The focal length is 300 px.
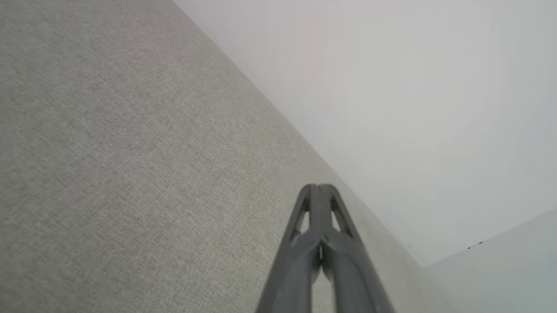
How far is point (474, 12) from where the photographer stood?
50.3 cm

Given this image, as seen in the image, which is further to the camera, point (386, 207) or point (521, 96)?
point (386, 207)

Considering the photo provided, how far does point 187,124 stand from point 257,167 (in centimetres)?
8.4

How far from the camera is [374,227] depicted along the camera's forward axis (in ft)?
1.569

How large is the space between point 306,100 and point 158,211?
47.8cm

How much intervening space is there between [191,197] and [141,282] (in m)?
0.073

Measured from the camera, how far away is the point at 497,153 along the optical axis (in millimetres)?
645

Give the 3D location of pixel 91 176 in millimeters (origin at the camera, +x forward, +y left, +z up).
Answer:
(206, 117, -12)

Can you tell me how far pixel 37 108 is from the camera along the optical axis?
20.7 cm

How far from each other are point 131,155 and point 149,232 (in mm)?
60

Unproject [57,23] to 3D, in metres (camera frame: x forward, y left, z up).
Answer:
(0.262, 0.181, 0.110)

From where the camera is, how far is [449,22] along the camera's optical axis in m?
0.520

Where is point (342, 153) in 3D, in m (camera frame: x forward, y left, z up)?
(0.703, -0.152, 0.008)

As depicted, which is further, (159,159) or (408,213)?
(408,213)

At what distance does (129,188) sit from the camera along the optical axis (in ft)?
0.716

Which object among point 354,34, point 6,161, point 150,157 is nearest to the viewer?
point 6,161

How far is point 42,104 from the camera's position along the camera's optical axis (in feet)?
0.692

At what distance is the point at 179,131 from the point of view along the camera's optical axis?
11.09 inches

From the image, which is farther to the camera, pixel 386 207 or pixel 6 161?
pixel 386 207

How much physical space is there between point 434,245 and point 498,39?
0.570m

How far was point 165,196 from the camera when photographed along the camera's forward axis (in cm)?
23.3

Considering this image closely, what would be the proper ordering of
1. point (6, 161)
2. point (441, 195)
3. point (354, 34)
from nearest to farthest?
point (6, 161), point (354, 34), point (441, 195)

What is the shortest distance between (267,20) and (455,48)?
0.373 metres
